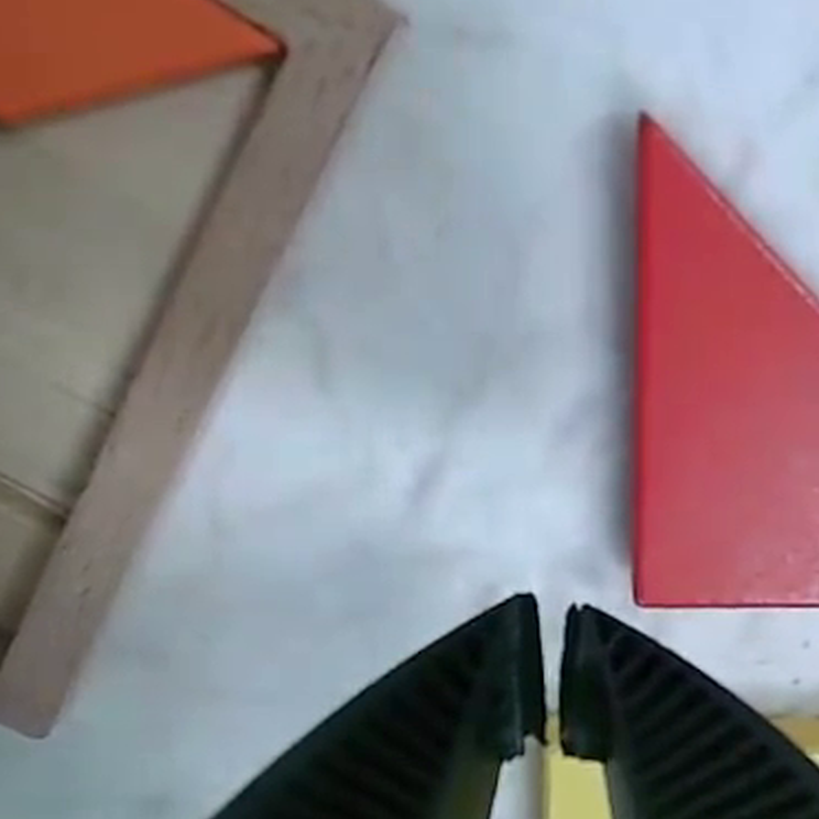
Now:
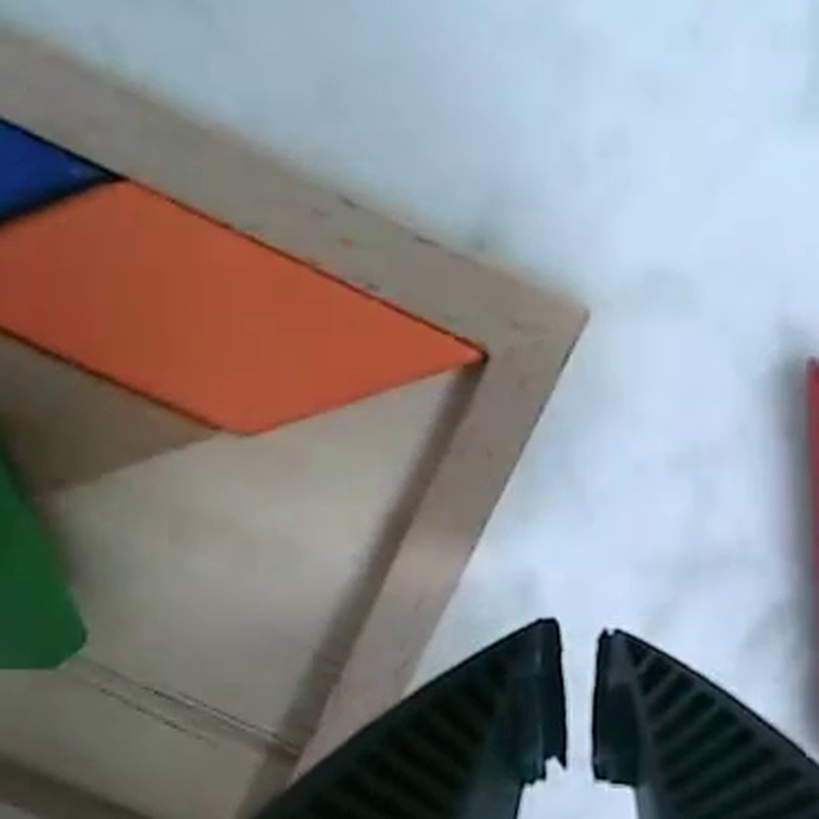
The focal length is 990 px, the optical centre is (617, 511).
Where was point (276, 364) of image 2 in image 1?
[43, 29]
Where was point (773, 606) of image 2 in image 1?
[583, 393]
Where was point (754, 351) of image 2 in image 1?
[580, 99]
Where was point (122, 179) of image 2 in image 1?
out of view
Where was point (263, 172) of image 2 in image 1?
out of view
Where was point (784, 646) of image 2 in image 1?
[594, 441]
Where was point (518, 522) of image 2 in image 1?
[317, 269]
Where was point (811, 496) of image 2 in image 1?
[631, 275]
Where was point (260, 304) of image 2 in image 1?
out of view
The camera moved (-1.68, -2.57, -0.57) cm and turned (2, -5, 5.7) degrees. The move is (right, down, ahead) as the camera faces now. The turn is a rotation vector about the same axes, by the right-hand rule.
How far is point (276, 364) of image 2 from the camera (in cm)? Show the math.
In image 1: (43, 29)
Lens distortion: small
Corrected for the turn = (43, 29) rotated by (-2, 5, -5.7) degrees = (121, 143)
Parallax in y = 143 - 364 = -221 px
Pixels from centre = 143 - 511 = -368 px
Depth = (focal length * move down - pixels from centre * move ahead) / parallax = (990 * (-2.57) - (-368) * (-0.57)) / (-221) = (-2544.3 - 209.76) / (-221) = -2754.06 / (-221) = 12.5 cm
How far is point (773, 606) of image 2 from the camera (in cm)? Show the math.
In image 1: (583, 393)
Lens distortion: small
Corrected for the turn = (583, 393) rotated by (-2, 5, -5.7) degrees = (659, 428)
Parallax in y = 428 - 606 = -178 px
Pixels from centre = 428 - 511 = -83 px
Depth = (focal length * move down - pixels from centre * move ahead) / parallax = (990 * (-2.57) - (-83) * (-0.57)) / (-178) = (-2544.3 - 47.31) / (-178) = -2591.61 / (-178) = 14.6 cm
